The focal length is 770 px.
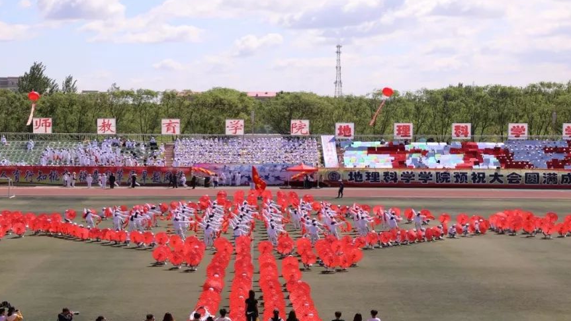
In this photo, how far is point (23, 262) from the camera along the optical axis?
107 feet

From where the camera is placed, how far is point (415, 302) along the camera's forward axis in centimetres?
2629

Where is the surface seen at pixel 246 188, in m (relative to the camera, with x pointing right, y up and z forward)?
(-3.44, -2.45, 68.08)

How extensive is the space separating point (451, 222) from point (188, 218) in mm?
16158

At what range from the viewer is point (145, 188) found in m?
66.9

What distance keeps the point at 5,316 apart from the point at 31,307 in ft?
13.3

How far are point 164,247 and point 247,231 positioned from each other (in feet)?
19.7

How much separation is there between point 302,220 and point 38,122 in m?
46.9

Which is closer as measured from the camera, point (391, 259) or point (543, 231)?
point (391, 259)

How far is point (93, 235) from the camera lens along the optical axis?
38322mm

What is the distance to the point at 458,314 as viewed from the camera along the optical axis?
24.7m

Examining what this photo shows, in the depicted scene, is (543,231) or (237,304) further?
(543,231)

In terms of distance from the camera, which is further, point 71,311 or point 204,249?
point 204,249

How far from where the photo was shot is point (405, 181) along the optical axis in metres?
70.2

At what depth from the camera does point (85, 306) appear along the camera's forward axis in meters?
25.1

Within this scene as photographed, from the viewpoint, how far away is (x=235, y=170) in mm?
70271

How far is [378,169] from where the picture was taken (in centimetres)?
7117

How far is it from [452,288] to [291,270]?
6.16 m

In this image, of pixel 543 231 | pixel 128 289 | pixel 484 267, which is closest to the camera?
pixel 128 289

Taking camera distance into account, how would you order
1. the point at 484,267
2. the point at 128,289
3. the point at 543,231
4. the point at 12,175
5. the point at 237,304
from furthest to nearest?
the point at 12,175 > the point at 543,231 > the point at 484,267 > the point at 128,289 > the point at 237,304

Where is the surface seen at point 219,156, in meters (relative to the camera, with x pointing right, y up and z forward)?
(-6.41, 0.39, 75.51)

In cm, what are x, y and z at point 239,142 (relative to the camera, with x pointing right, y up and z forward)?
(-475, 183, 7912)

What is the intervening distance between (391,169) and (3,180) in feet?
116
